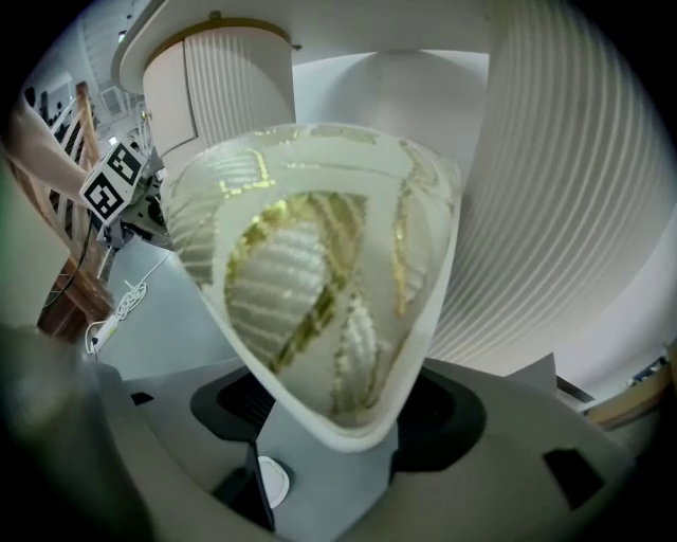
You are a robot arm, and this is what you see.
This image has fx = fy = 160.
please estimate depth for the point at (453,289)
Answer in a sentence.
The distance from the camera to the point at (453,289) is 39.8 cm.
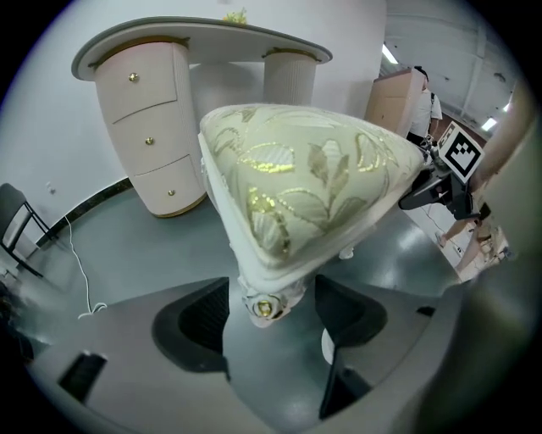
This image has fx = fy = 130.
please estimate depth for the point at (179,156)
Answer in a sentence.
The distance from the camera to the point at (179,156) is 41.4 cm.
